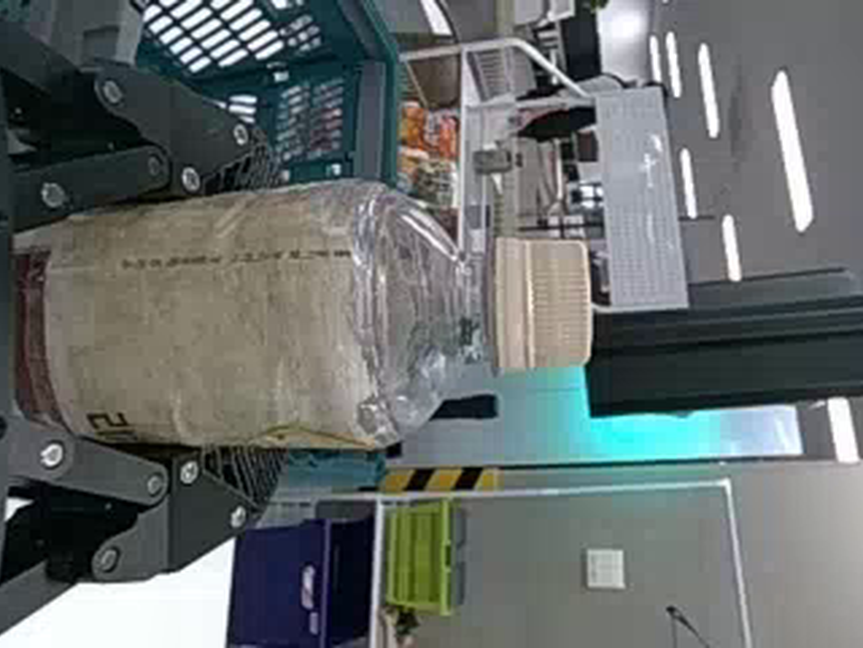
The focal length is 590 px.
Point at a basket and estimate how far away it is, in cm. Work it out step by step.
Pixel: (427, 525)
Endpoints: (426, 506), (426, 611)
Apparent size = 611 - 506 = 105 px
Real size ≈ 31.5 cm
Depth = focal length * real size / apparent size = 590 * 31.5 / 105 = 177.0 cm
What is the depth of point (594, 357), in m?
1.501
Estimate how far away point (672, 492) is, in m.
2.059
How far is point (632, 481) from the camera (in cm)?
211.8
